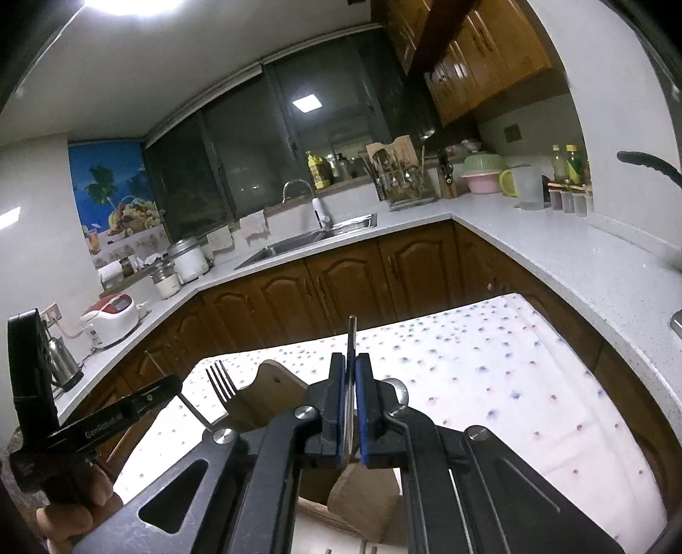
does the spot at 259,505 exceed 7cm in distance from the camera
no

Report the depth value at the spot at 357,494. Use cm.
Around 13.0cm.

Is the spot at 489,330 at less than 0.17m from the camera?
no

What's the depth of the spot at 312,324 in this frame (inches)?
Roughly 53.5in from the viewpoint.

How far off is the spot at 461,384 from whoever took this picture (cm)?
That's 31.7cm.

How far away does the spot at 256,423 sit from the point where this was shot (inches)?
I'd say 8.5in.

